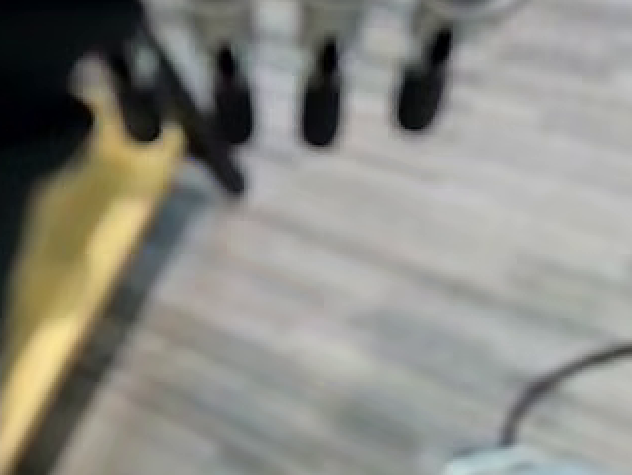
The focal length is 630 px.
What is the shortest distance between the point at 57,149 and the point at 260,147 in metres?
0.63

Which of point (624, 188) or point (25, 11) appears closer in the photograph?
point (25, 11)

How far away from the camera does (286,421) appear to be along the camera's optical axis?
0.57m

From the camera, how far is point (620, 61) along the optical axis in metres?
0.66

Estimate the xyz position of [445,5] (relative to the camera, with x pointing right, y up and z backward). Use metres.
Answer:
(0.025, 0.045, -0.125)

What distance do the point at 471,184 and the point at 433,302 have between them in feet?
0.42

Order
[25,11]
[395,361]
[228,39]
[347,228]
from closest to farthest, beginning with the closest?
[25,11]
[228,39]
[395,361]
[347,228]

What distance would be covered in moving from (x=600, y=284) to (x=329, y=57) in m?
0.49

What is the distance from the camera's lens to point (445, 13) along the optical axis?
127mm

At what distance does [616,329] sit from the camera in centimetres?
55.2

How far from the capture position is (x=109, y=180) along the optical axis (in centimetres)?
59.0

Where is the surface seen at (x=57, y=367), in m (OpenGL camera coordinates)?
(-0.218, -0.109, -0.526)

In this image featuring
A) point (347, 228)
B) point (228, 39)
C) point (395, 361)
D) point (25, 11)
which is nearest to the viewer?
point (25, 11)

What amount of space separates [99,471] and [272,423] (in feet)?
0.56

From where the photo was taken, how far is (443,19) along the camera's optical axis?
0.13 metres

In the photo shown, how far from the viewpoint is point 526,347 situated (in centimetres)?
56.0

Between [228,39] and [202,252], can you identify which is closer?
[228,39]

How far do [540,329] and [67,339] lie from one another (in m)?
0.41

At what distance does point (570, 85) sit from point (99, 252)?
491mm

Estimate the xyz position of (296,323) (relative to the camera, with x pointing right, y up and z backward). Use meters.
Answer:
(-0.019, -0.083, -0.608)

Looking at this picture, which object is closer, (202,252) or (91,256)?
(91,256)

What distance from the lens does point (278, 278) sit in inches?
24.93

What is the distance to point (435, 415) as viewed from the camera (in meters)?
0.55
